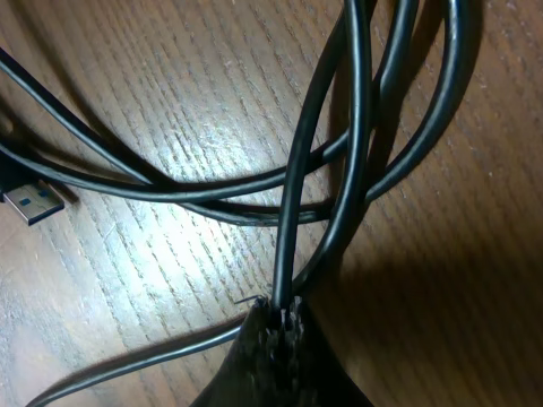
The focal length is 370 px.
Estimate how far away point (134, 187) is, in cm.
10.9
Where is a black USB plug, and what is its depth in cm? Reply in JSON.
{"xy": [18, 190], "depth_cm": 11.6}
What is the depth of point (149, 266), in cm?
11.6
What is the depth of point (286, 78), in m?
0.09
